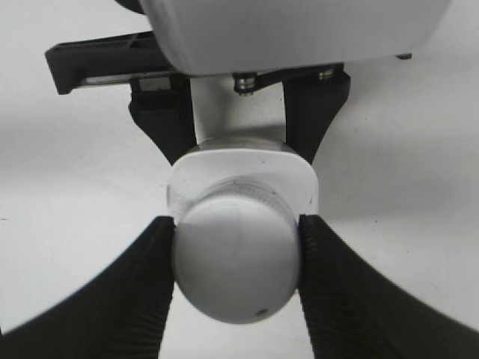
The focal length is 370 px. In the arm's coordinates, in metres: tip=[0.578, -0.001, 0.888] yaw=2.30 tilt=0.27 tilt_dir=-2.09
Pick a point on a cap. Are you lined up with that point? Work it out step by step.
Cap: at (236, 277)
Going straight down, the gripper lands at: (237, 242)
Error right in the image ≈ 0.001 m
Error up in the image ≈ 0.000 m
Image right, in the arm's axes = (cos(yaw), sin(yaw)) = (cos(2.30), sin(2.30)) = (-0.666, 0.746)
Image up, in the arm's axes = (-sin(yaw), cos(yaw)) = (-0.746, -0.666)
Move = error right × image right + error up × image up = 0.001 × (-0.666, 0.746) + 0.000 × (-0.746, -0.666) = (-0.001, 0.001) m
Goal = tip + move = (0.578, -0.001) + (-0.001, 0.001) = (0.577, 0.000) m
Distance to move = √((-0.001)² + 0.001²) = 0.001 m
Lined up (within 0.02 m)? 0.001 < 0.02, so yes
